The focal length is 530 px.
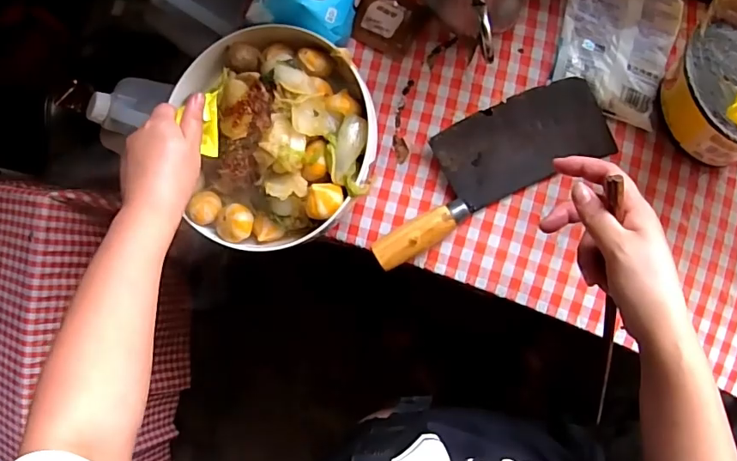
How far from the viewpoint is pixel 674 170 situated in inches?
18.15

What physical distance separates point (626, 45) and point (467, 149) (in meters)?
0.203

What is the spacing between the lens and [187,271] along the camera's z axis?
1.290 meters

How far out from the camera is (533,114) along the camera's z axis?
489mm

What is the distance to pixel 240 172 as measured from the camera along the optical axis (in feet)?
1.604

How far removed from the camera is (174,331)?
120.3 centimetres

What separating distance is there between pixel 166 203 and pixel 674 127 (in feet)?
1.495

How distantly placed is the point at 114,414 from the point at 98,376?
0.027 m

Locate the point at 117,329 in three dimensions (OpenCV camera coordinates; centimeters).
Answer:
(-16.8, 6.5, 32.3)

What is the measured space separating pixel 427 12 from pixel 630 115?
228 mm

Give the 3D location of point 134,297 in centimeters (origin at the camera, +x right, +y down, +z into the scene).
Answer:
(-16.4, 4.6, 34.4)

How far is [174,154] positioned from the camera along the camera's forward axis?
0.404m

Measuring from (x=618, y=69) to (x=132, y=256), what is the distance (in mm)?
467

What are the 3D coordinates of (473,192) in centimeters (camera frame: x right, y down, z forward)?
(10.2, -3.7, 50.3)

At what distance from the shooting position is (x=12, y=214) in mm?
813

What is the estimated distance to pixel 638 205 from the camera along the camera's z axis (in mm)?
324

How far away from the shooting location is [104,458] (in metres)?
0.281
